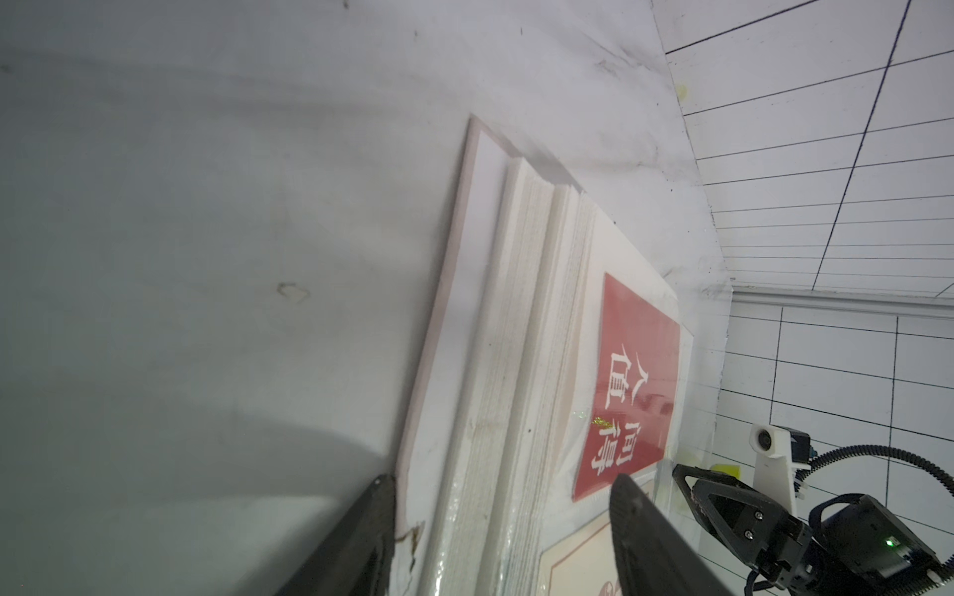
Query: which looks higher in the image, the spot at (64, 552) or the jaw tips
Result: the jaw tips
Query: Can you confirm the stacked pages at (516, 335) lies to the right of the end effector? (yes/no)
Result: yes
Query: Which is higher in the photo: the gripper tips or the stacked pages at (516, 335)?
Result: the stacked pages at (516, 335)
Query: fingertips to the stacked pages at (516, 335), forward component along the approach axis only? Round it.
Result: approx. 0.05 m
